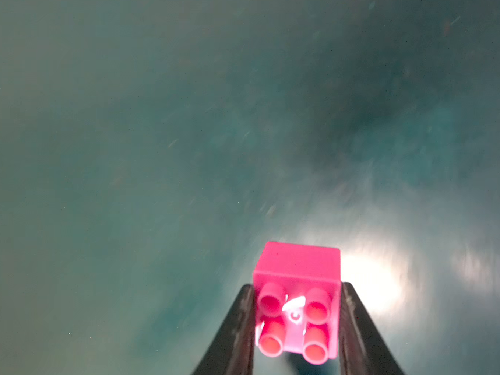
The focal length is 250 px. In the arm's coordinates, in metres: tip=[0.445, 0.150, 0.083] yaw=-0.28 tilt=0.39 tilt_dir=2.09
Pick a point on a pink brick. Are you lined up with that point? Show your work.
Pink brick: at (294, 268)
Going straight down, the gripper lands at: (288, 302)
Offset right in the image ≈ 0.003 m
Offset up in the image ≈ 0.016 m
Image right, in the arm's axes = (cos(yaw), sin(yaw)) = (cos(-0.28), sin(-0.28)) = (0.961, -0.276)
Image up, in the arm's axes = (-sin(yaw), cos(yaw)) = (0.276, 0.961)
Move = offset right * image right + offset up * image up = 0.003 * (0.961, -0.276) + 0.016 * (0.276, 0.961) = (0.007, 0.015) m
New position = tip + move = (0.445, 0.150) + (0.007, 0.015) = (0.452, 0.165) m
Length of the move = sqrt(0.007^2 + 0.015^2) = 0.017 m
Lined up (within 0.02 m)? 0.017 < 0.02, so yes
